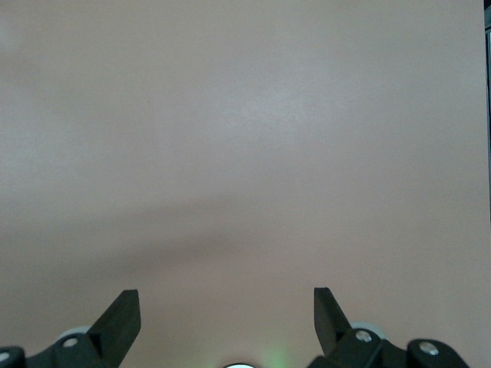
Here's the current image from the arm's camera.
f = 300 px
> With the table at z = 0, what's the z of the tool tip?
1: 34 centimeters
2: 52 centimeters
2
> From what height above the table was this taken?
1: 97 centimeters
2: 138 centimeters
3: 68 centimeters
3
